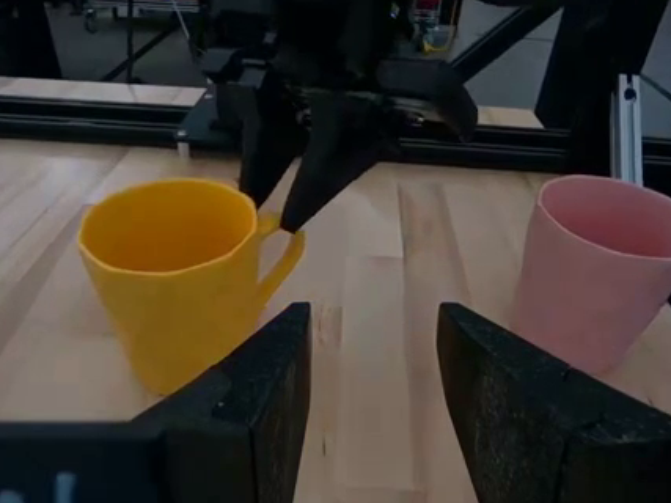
Q: gripper has to go left to reach the pink mug seen at (610, 269)? Write 1 for yes and 0 for no.
A: 0
Q: how much further does the gripper need to advance to be level with the pink mug seen at (610, 269)
A: 14.7 cm
